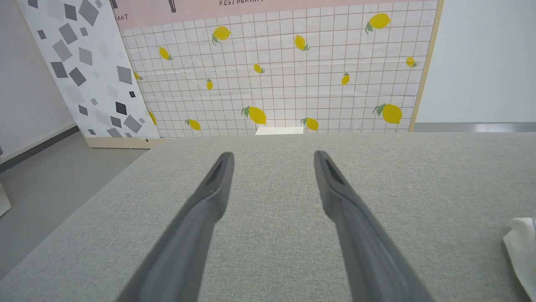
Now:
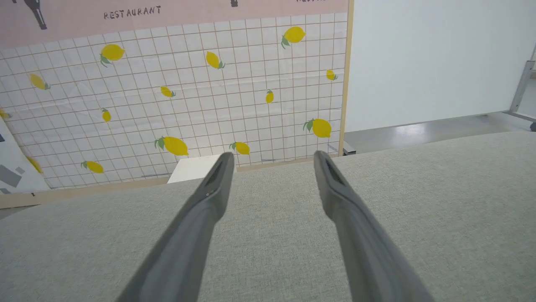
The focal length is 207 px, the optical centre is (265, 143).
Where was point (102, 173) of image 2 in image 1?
[199, 130]
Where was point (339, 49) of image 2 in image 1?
[423, 37]
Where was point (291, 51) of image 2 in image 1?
[373, 36]
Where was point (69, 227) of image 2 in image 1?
[217, 148]
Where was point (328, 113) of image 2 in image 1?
[402, 100]
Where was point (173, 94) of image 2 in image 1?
[263, 71]
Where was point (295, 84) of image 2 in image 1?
[373, 69]
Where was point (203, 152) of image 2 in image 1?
[278, 123]
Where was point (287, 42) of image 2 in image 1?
[371, 28]
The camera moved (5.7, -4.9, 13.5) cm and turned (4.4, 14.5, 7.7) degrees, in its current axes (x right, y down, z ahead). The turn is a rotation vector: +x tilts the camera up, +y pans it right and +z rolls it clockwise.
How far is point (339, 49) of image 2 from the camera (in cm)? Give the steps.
In image 1: (423, 37)
Lens distortion: too large to triangulate
Depth by eye ≈ 73.9 cm
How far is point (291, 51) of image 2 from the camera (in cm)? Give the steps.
In image 1: (373, 36)
Lens distortion: small
With the camera's turn undone = (373, 36) rotated by (-4.4, -14.5, -7.7) degrees = (299, 55)
Shift in x = 299 - 291 = 8 px, too small to triangulate
Depth by eye ≈ 72.5 cm
